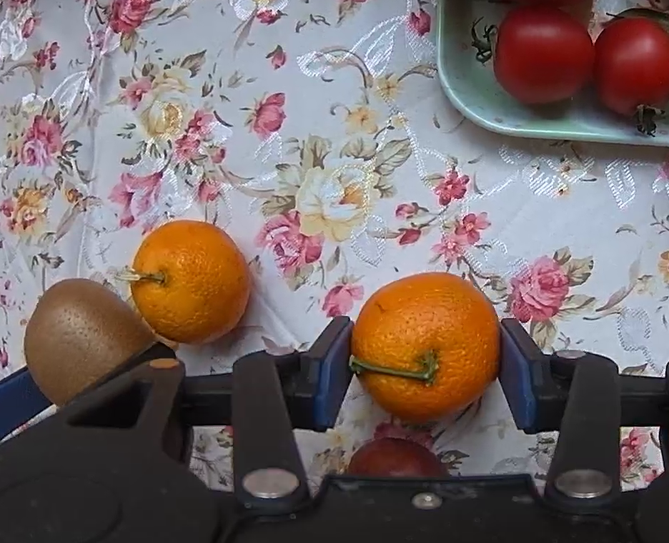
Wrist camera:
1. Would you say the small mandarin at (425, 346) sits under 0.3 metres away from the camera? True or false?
true
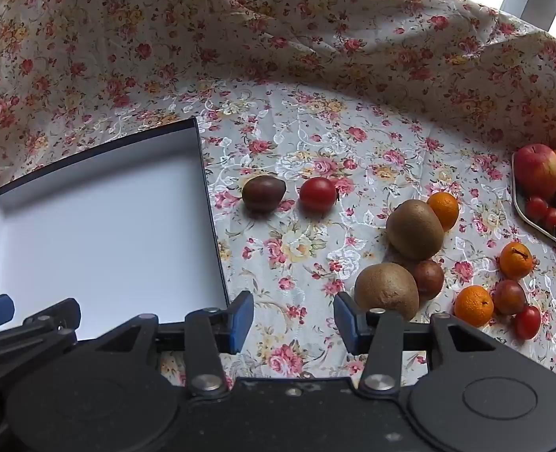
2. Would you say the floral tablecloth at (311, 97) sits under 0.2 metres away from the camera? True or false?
false
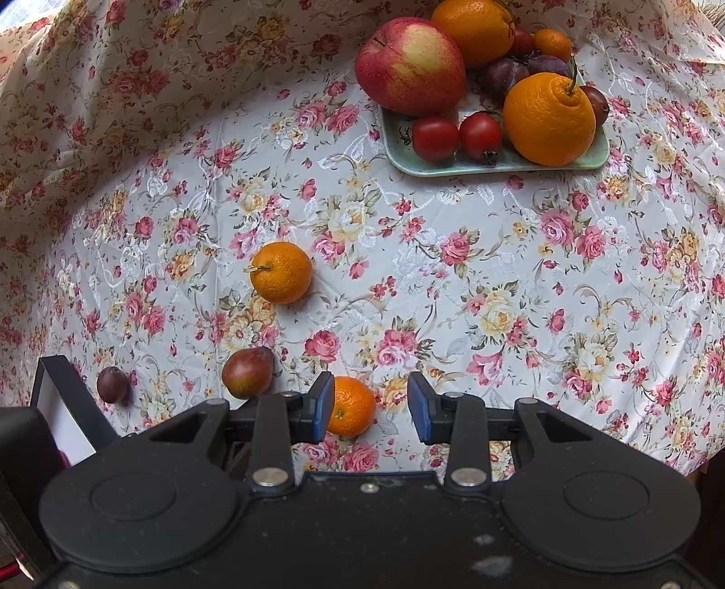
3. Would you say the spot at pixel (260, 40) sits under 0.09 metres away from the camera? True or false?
false
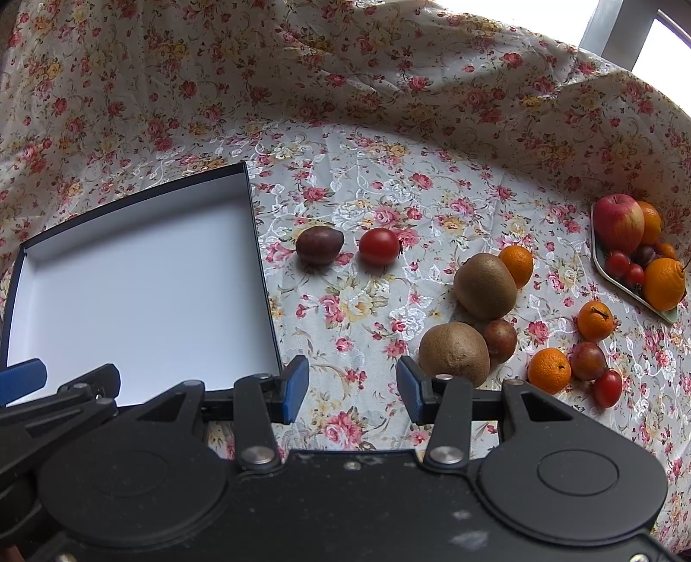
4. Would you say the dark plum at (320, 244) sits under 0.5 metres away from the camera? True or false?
true
